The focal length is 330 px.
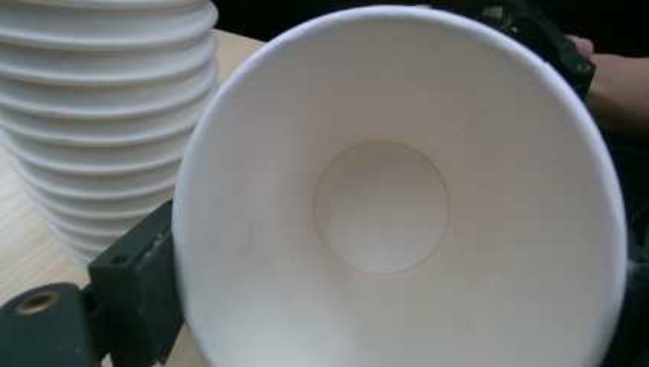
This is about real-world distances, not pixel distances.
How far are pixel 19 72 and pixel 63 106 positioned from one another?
0.01 meters

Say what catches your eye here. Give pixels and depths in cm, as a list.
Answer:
- cup [398, 207]: 12.7 cm

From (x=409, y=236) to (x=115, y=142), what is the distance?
11.3 cm

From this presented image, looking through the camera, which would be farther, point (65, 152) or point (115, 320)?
point (65, 152)

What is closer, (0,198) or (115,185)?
(115,185)

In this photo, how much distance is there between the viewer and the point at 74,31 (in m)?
0.10

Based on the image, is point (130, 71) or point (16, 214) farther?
point (16, 214)

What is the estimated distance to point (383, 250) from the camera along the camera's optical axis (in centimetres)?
13.0

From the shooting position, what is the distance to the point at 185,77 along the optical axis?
0.415 ft

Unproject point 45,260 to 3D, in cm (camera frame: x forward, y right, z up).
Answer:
(21.3, -18.1, -5.0)

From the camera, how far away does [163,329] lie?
0.07 meters

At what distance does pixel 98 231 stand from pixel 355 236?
113 mm

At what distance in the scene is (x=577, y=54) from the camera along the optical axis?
0.536 ft

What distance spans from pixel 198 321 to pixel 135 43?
0.09m

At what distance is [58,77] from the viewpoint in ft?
0.34

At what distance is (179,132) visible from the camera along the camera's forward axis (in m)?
0.13

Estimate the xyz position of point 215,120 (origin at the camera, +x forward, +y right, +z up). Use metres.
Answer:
(0.069, -0.023, 0.013)

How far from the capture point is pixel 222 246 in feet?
0.26
